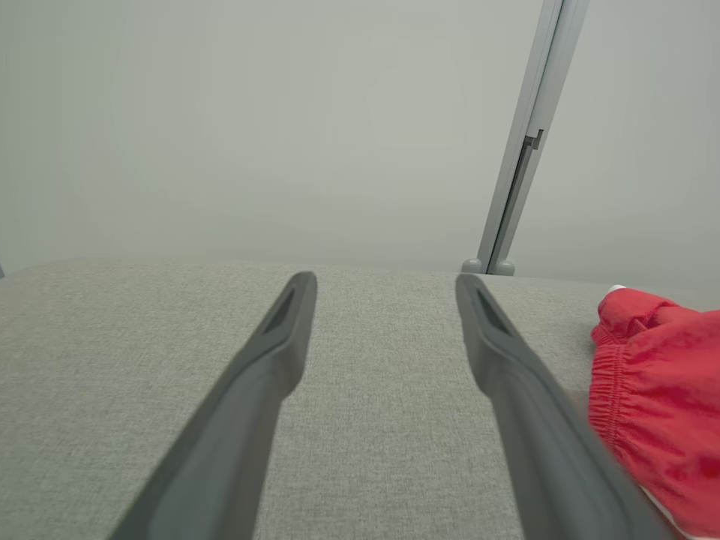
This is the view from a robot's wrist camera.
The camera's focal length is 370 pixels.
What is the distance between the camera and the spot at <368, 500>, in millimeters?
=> about 196 mm
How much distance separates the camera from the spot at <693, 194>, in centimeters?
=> about 63.7 cm
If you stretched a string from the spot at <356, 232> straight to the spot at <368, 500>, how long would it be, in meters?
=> about 0.545 m
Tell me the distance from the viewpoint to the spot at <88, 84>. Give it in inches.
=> about 23.1 in
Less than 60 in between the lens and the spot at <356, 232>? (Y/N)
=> Y
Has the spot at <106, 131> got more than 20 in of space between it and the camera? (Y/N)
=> Y
